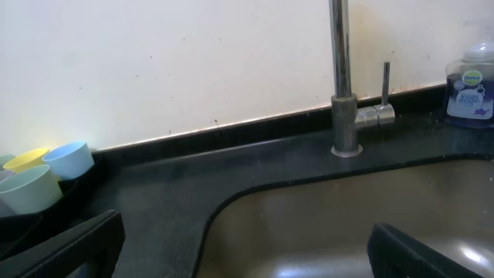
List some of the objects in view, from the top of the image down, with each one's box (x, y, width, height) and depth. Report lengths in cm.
chrome faucet: [330, 0, 65, 158]; 37.5 cm
purple soap bottle: [442, 17, 52, 111]; 39.1 cm
light blue cup: [42, 141, 52, 40]; 46.3 cm
yellow cup: [3, 148, 46, 25]; 50.0 cm
black tray: [0, 159, 108, 101]; 39.3 cm
metal sink: [196, 161, 298, 117]; 39.3 cm
light green cup: [0, 164, 63, 51]; 38.9 cm

